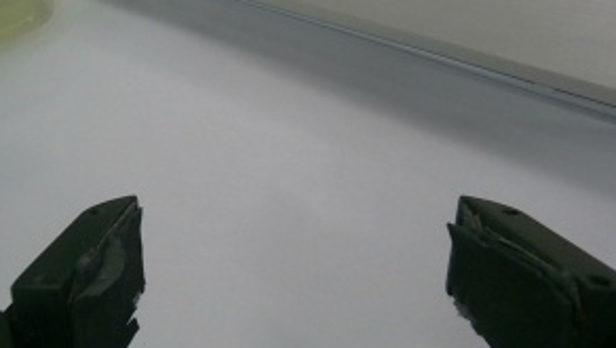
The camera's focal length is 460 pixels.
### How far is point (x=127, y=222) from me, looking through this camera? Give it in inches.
3.5 in

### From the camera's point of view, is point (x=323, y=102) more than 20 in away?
No

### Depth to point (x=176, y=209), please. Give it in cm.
24.3 cm

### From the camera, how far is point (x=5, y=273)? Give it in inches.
9.4 in

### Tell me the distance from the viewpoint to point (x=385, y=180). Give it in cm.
23.3 cm

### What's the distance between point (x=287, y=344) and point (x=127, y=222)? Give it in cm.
12.4 cm

